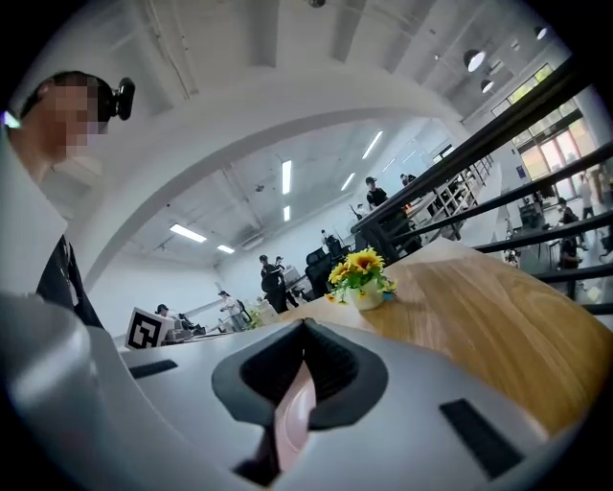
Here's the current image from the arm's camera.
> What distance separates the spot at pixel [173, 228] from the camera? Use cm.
218 centimetres.
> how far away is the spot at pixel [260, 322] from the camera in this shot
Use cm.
79 centimetres.
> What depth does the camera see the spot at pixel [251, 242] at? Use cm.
576 centimetres.
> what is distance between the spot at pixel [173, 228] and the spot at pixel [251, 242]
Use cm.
360 centimetres.
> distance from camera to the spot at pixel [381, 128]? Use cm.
325 centimetres.
